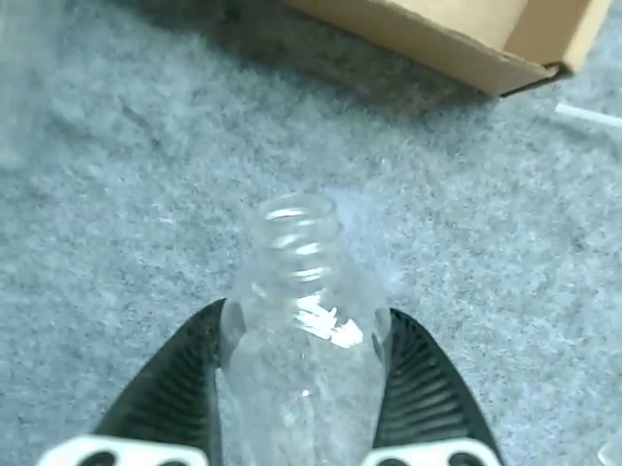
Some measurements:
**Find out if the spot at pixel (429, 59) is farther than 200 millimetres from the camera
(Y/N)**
N

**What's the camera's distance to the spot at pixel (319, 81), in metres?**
approx. 0.157 metres

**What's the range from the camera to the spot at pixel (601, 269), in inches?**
approx. 6.7 inches

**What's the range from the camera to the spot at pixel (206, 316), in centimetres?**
approx. 11.8 centimetres

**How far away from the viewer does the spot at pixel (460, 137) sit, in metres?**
approx. 0.162 metres

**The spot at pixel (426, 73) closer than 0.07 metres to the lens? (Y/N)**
N

